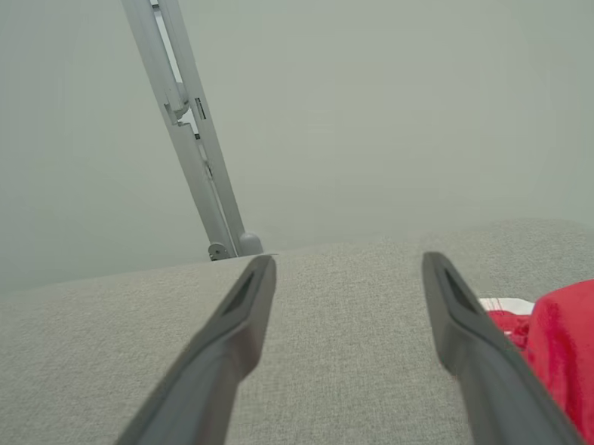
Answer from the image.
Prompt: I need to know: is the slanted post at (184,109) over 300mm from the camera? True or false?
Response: true

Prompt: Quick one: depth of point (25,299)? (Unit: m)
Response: 0.431m from the camera.

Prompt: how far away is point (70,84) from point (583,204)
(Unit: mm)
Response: Best guess: 949mm.

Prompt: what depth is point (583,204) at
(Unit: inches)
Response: Maybe 26.9in.

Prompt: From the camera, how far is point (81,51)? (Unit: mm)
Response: The camera is 609mm from point (81,51).

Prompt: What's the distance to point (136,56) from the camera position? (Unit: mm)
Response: Approximately 609mm.

